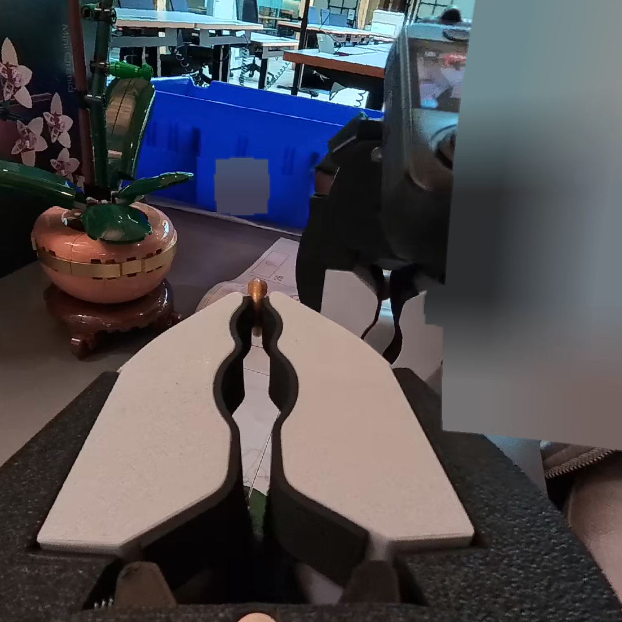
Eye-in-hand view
Q: Find the depth of pixel column 65, row 223.
Options: 4 inches | 10 inches | 6 inches
A: 10 inches
Q: Find the depth of the lego orchid @ column 100, row 115.
Options: 1 inch | 9 inches | 5 inches | 3 inches
A: 9 inches
Q: Find the depth of pixel column 421, row 339.
Options: 9 inches | 16 inches | 5 inches
A: 9 inches
Q: Find the depth of pixel column 295, row 86.
Options: 135 inches | 81 inches
A: 81 inches
